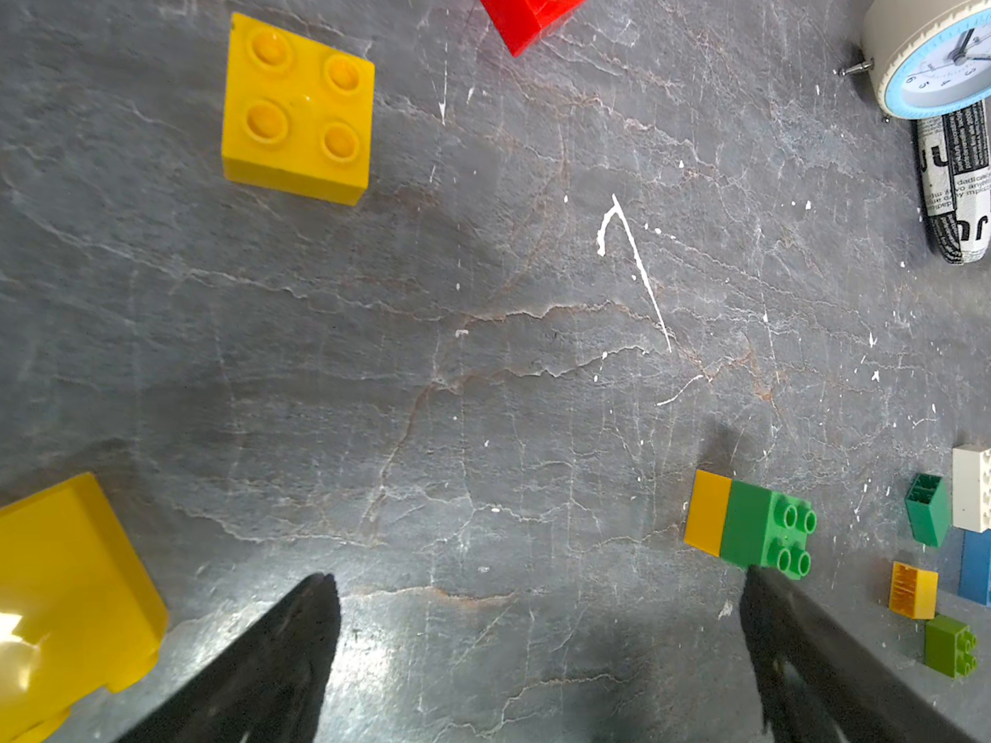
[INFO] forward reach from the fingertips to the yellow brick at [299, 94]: 6 centimetres
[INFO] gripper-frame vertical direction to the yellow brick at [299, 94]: up
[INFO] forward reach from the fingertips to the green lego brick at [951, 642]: 16 centimetres
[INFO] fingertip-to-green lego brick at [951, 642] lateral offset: right: 32 centimetres
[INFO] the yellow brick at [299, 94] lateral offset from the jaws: left: 6 centimetres
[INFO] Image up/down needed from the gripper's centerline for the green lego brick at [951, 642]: down
